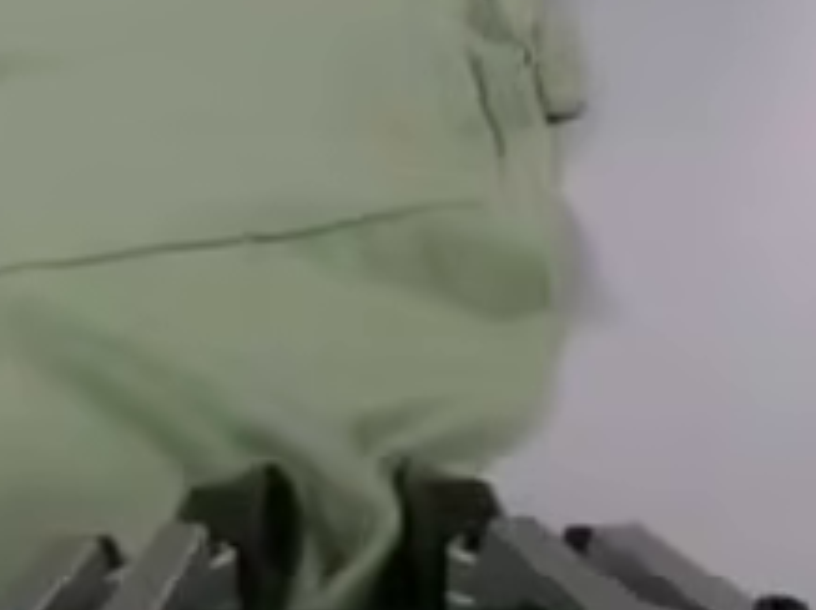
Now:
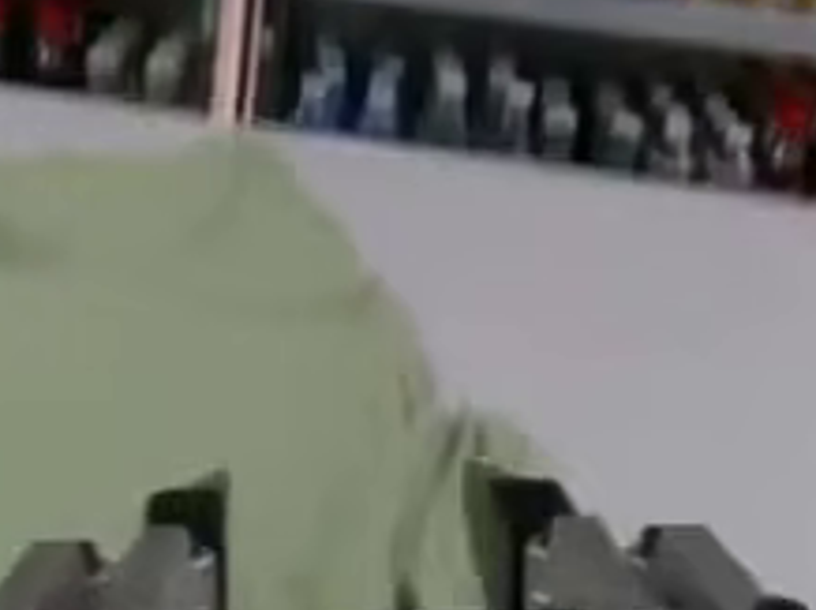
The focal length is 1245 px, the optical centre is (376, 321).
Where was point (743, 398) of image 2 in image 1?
[724, 12]
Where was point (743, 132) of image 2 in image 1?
out of view
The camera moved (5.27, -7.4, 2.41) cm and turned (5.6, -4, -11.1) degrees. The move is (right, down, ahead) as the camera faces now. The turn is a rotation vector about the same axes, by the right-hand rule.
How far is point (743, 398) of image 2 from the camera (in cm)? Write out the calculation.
Same point in image 1: (724, 12)
Lens distortion: small
With the camera's turn undone = (724, 12) rotated by (-5.6, 4, 11.1) degrees = (855, 213)
Disparity in y = 213 − 398 = -185 px
Pixels from centre = 213 − 321 = -108 px
Depth = (focal length × move down − pixels from centre × move ahead) ÷ disparity = (1245 × (-7.4) − (-108) × 2.41) ÷ (-185) = (-9213 − (-260.28)) ÷ (-185) = -8952.72 ÷ (-185) = 48.4 cm
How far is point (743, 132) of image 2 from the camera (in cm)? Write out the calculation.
Same point in image 1: out of view, so can't triangulate
Depth ≈ 149.6 cm
